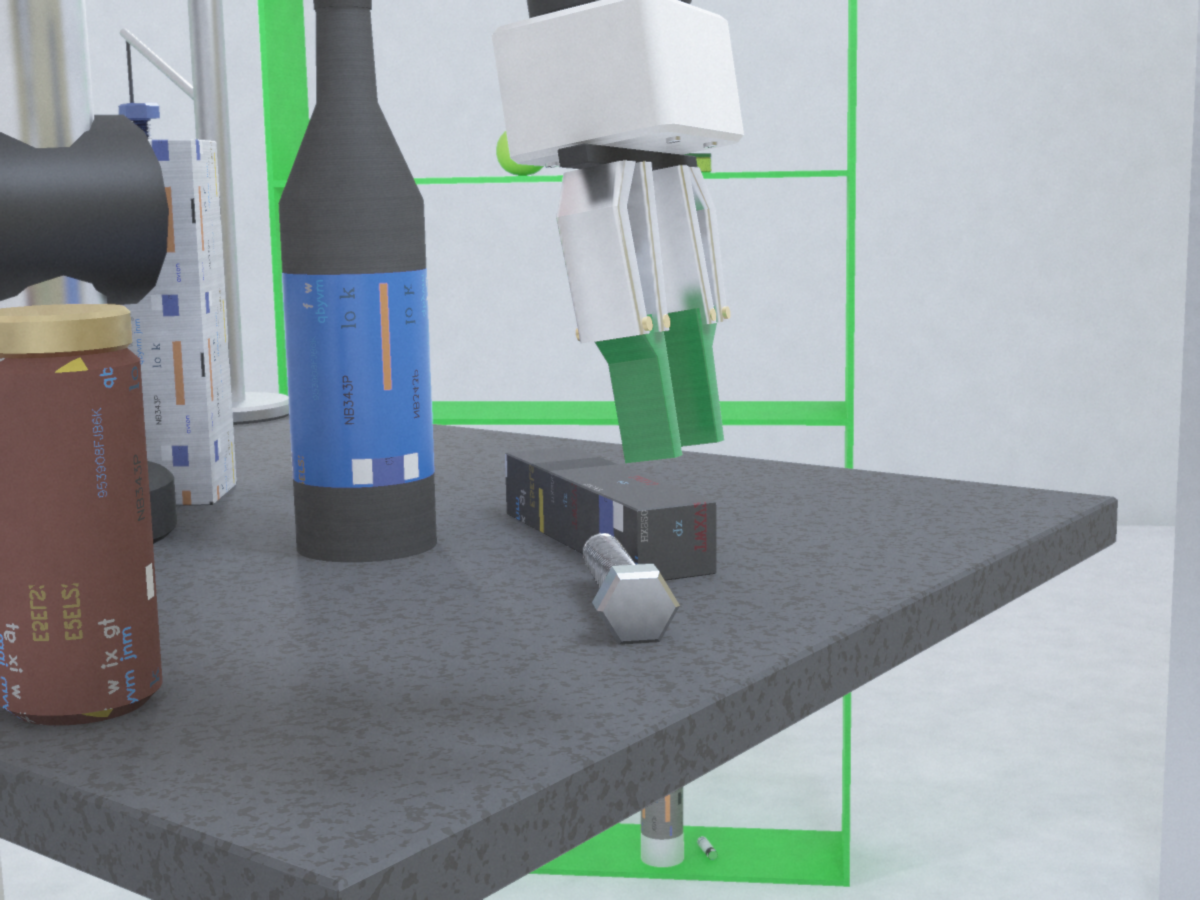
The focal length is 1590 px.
How far off is the jar at (74,518) from whoever took this picture?
A. 0.572 m
B. 1.163 m
A.
Could you check if the bolt at (628,593) is closer to the camera than 1 m?
A. No
B. Yes
B.
How far away does pixel (835,448) sit from the point where this was shot?
A. 4.308 m
B. 7.055 m
C. 11.554 m
A.
How far is the box at (612,507) from where the picture was taken?
A. 0.259 m
B. 0.795 m
C. 0.454 m
B.
From this vantage point, how far off is pixel (249,228)?
A. 4.417 m
B. 23.336 m
C. 7.692 m
D. 13.398 m
A.
